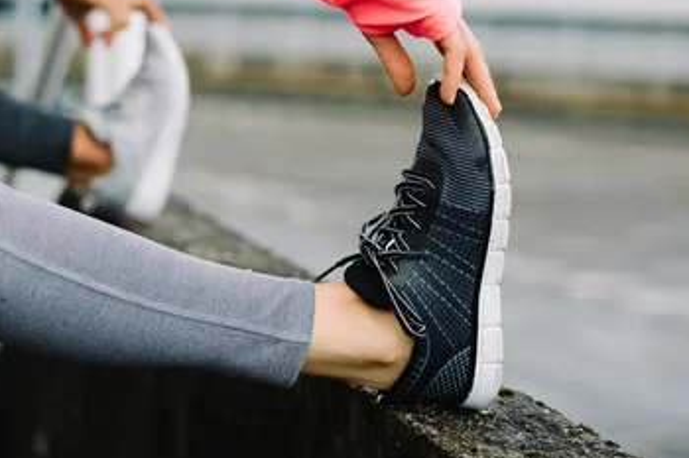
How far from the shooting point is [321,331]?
40.3 inches

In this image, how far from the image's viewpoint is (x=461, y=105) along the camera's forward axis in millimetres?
1061

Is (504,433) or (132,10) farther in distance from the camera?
(132,10)

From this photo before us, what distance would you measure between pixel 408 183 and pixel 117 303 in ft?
1.06

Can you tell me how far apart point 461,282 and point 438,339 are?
6 centimetres

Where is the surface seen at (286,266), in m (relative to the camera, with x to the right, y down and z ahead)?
(-0.09, 0.06, 1.64)

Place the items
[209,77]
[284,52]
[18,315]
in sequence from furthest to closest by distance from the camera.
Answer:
1. [284,52]
2. [209,77]
3. [18,315]

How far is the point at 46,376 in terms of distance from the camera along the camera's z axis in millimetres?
2084

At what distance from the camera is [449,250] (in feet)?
3.42

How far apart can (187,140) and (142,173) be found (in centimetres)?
918

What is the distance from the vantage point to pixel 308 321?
3.34ft

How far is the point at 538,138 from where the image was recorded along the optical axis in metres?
13.1

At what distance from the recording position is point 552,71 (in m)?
22.7

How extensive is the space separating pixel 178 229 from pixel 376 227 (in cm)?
83

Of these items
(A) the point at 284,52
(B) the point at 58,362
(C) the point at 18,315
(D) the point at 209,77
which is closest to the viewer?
(C) the point at 18,315

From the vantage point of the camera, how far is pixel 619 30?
78.1 feet

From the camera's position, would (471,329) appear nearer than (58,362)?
Yes

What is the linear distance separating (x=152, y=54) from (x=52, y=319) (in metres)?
0.98

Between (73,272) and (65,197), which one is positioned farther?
(65,197)

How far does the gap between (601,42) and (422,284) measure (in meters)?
23.7

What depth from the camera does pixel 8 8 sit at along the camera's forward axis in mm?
25192

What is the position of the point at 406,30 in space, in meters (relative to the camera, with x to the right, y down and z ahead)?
(0.06, -0.18, 1.01)

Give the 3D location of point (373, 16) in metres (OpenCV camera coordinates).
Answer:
(0.03, -0.19, 1.00)
